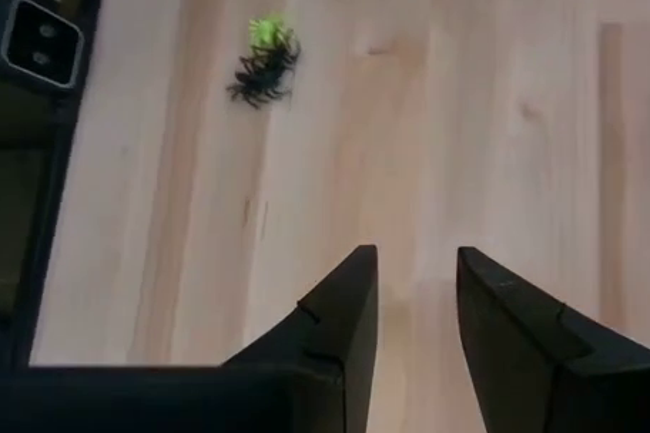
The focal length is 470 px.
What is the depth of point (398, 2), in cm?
26.3
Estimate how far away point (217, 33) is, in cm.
29.0
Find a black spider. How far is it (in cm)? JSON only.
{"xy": [268, 63], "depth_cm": 27.4}
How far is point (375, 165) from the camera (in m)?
0.248
